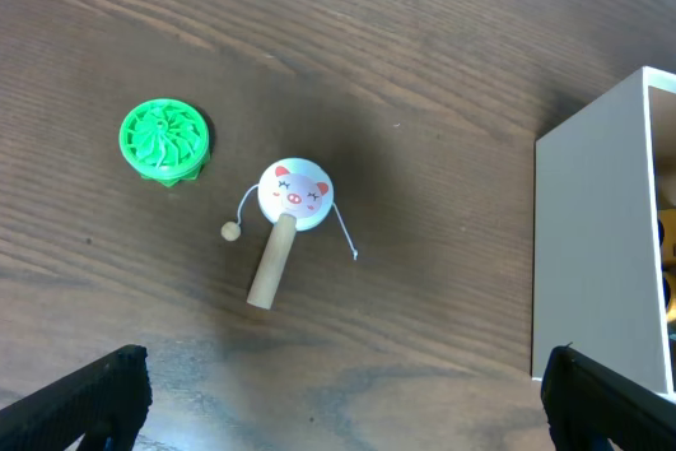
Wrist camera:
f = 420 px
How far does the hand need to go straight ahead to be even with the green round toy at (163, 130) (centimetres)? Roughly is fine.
about 18 cm
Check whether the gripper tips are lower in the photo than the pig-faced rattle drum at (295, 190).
yes
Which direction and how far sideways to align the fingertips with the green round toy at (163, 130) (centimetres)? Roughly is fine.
11 cm left
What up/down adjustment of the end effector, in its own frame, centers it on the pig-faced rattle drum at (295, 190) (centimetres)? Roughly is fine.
3 cm down
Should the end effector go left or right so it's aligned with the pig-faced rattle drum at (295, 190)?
left
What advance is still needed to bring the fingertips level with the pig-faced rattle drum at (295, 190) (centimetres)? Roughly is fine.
about 18 cm
